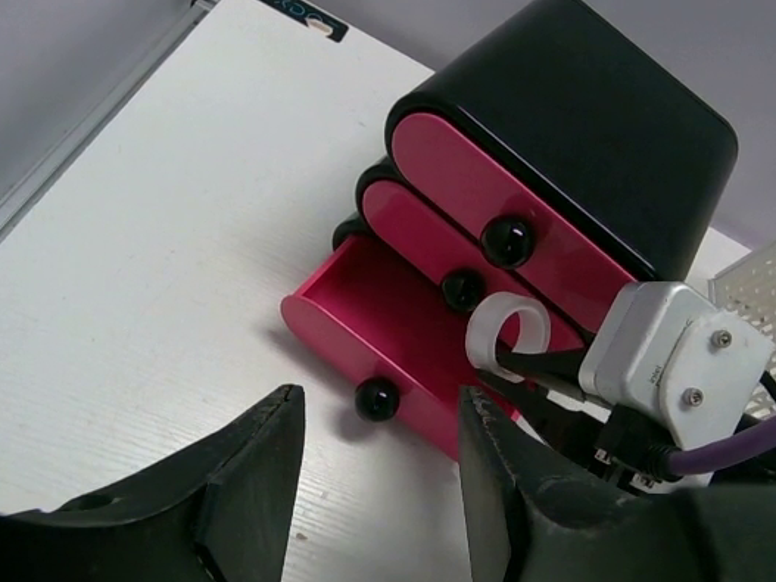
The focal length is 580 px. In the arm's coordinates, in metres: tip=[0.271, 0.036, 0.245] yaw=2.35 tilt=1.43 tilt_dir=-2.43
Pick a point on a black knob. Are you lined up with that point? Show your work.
Black knob: pixel (507, 239)
Where the gripper would land if lowered straight down: (237, 549)
Gap right in the picture ≈ 0.100 m
Gap up in the picture ≈ 0.141 m
Picture right, in the arm's axes = (cos(yaw), sin(yaw)) = (cos(2.35), sin(2.35)) = (-0.703, 0.711)
Picture up, in the arm's axes = (-sin(yaw), cos(yaw)) = (-0.711, -0.703)
Move = gap right · picture right + gap up · picture up = 0.100 · (-0.703, 0.711) + 0.141 · (-0.711, -0.703) = (-0.171, -0.028) m
Target = tip + move = (0.271, 0.036) + (-0.171, -0.028) = (0.100, 0.008) m
Distance to move = √((-0.171)² + (-0.028)²) = 0.173 m
Lined up (within 0.02 m)? 0.173 ≥ 0.02, so no
